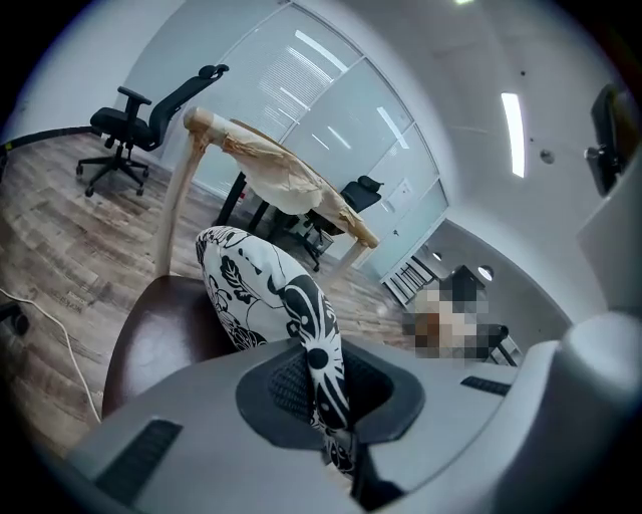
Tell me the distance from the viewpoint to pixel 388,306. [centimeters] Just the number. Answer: 237.6
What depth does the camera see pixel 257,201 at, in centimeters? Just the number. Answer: 163.1
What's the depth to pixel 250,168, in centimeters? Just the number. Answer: 19.5
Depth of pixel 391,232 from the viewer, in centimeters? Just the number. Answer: 261.3
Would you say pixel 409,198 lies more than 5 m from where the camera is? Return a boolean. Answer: False
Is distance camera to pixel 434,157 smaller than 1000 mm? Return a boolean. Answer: False
